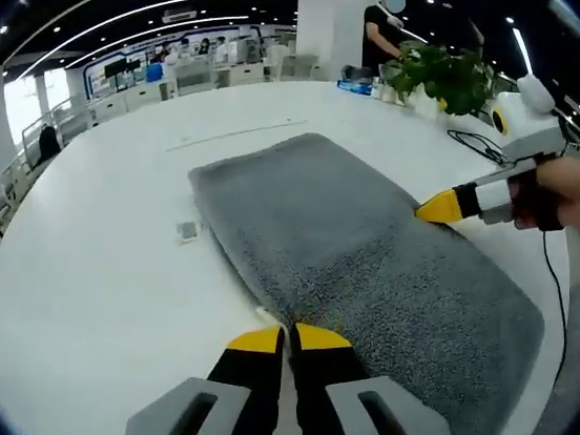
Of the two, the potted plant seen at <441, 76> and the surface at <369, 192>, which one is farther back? potted plant seen at <441, 76>
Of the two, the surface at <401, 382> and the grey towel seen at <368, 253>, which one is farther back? grey towel seen at <368, 253>
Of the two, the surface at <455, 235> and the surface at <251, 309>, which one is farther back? surface at <455, 235>
